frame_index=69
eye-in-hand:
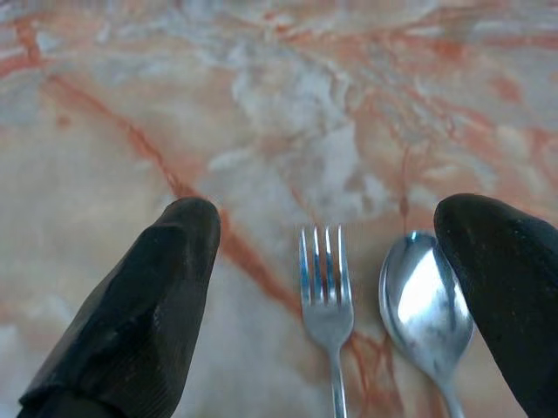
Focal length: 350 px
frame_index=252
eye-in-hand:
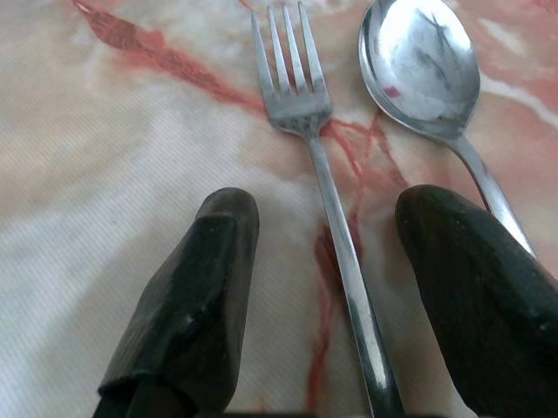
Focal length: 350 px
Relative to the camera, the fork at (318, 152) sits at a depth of 5 inches.
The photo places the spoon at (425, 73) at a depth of 5 inches.
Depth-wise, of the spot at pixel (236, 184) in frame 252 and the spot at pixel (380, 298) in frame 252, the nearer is the spot at pixel (380, 298) in frame 252.
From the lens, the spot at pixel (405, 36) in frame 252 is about 5 inches away.
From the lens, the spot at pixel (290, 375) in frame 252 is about 4 inches away.
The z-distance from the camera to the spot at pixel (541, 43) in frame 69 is 11 inches.
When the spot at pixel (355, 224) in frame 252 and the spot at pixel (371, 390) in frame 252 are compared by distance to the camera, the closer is the spot at pixel (371, 390) in frame 252.
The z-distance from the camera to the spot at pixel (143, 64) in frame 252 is 6 inches.
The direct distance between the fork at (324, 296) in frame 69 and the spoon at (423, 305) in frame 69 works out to 2 inches.
